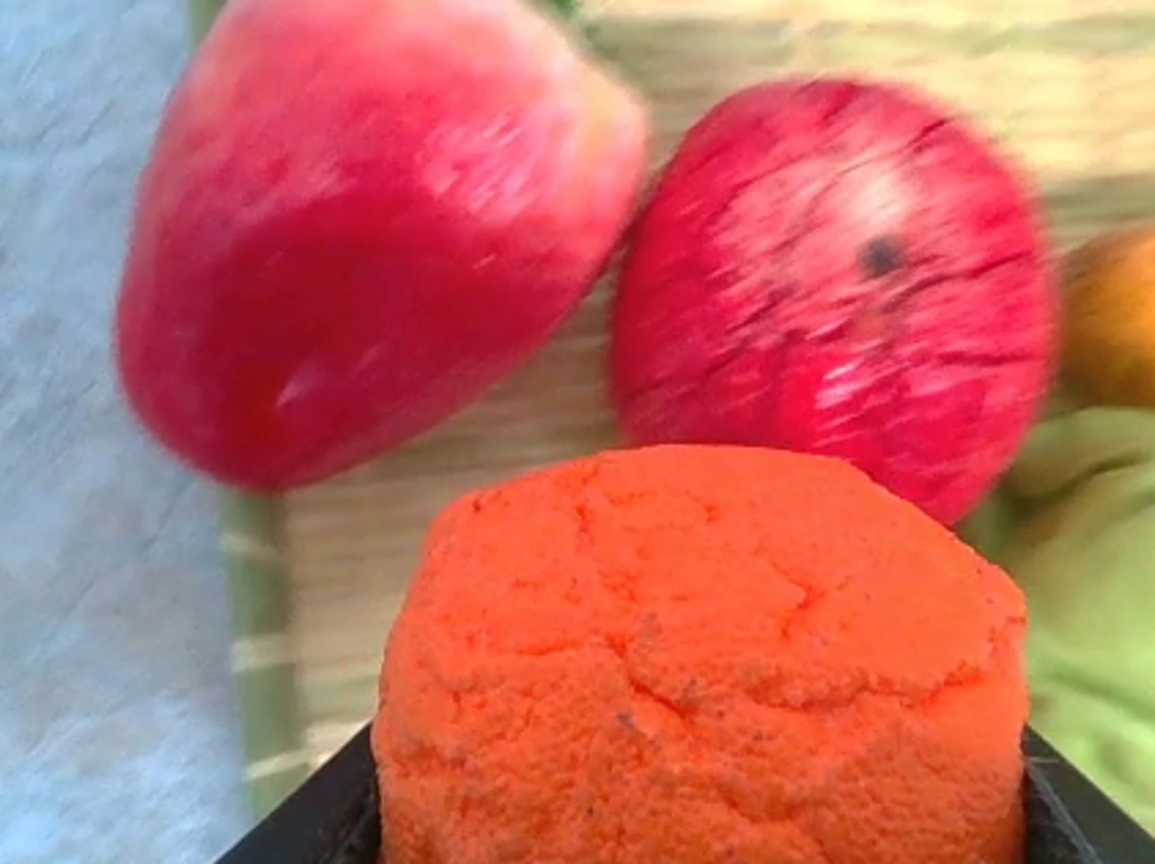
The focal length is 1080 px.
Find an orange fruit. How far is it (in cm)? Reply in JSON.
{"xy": [700, 717], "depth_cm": 6.9}
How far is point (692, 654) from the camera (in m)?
0.072
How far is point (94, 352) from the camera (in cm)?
16.2
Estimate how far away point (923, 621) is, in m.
0.076
